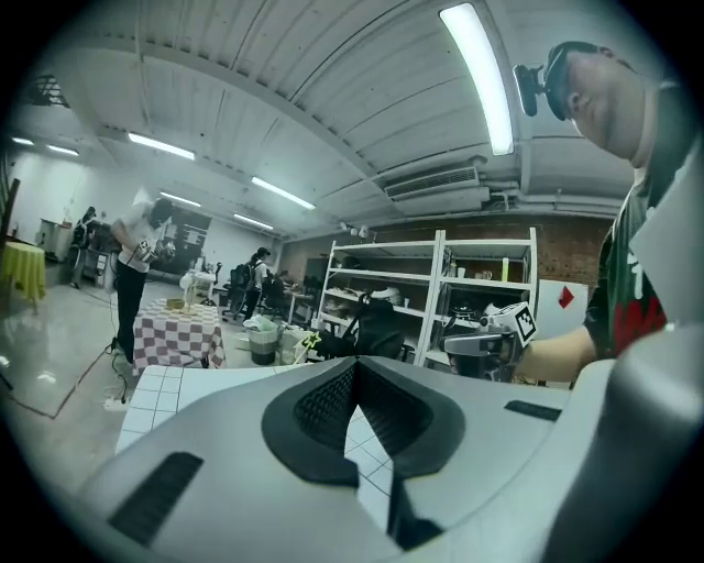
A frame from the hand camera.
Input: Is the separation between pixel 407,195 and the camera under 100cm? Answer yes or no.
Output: no
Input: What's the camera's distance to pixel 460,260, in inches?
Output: 85.4in
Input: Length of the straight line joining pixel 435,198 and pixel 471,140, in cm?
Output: 90.9cm
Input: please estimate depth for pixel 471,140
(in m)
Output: 1.249m
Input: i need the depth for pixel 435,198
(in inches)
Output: 81.8in
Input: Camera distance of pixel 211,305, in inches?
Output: 96.3in
